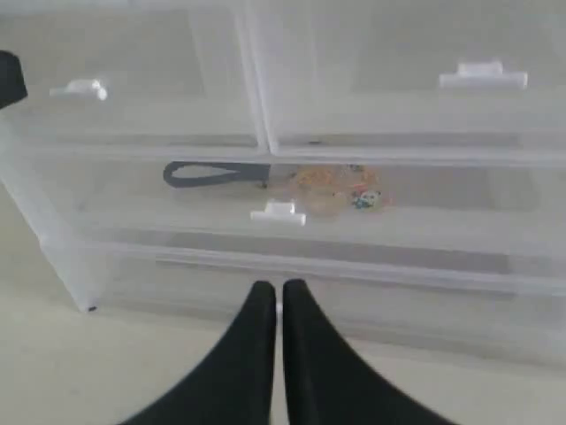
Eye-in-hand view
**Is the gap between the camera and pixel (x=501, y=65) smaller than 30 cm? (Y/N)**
Y

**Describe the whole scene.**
A see-through plastic organizer with several drawers stands on a pale surface. One wide drawer holds a dark looped item and some small orange and multicoloured things, and the drawers have small whitish tab handles. Dark gripper fingers reach in from the bottom of the view.

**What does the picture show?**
A clear plastic drawer unit on a pale surface, with a few items inside one drawer and dark gripper fingers in front of it.

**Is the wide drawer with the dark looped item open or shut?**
Shut

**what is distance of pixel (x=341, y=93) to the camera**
Pixel (x=341, y=93) sits about 19.0 cm away.

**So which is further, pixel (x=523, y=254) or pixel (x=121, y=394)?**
The farther one is pixel (x=121, y=394).

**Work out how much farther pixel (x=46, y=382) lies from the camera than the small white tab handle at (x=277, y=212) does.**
Around 3.9 cm deeper.

